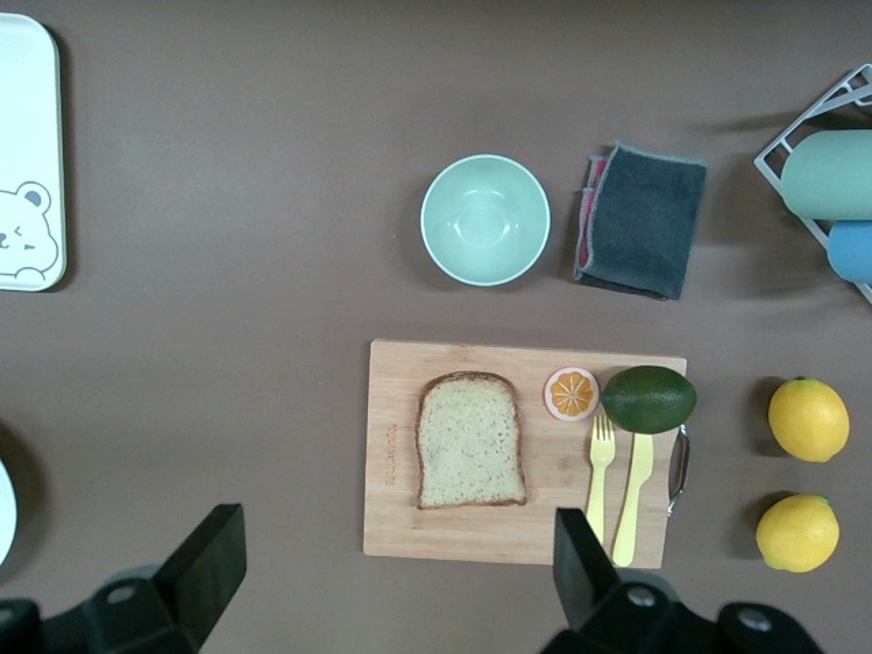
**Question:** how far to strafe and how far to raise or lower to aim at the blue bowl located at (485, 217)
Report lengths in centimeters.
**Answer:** 6.1 right, 12.9 up

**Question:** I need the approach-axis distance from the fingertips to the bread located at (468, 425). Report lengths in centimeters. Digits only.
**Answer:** 38.4

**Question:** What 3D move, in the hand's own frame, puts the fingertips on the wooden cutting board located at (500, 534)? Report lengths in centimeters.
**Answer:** 8.1 right, 21.1 down, 38.8 forward

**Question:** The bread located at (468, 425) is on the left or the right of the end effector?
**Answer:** right

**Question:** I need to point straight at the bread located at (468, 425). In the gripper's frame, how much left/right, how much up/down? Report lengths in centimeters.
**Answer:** 4.5 right, 8.7 down

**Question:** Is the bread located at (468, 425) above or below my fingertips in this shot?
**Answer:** above

